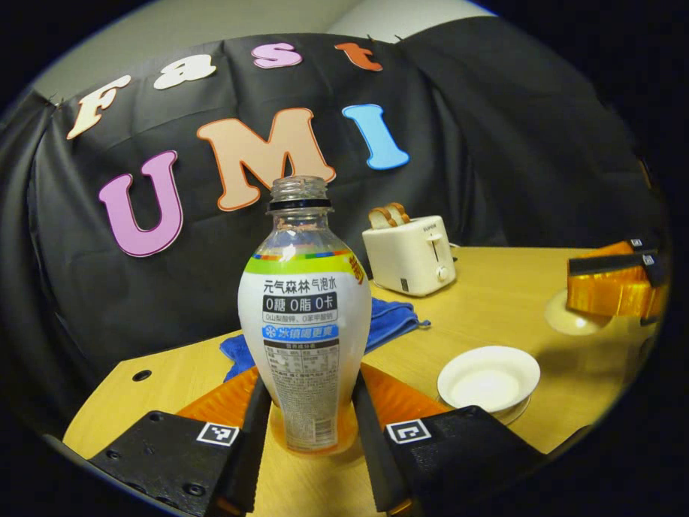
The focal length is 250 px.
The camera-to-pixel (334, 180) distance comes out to 70 centimetres.
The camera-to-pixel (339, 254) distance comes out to 9 centimetres.
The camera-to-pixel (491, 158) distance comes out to 85 centimetres.
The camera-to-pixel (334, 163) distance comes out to 70 centimetres.
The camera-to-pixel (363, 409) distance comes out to 9 centimetres.
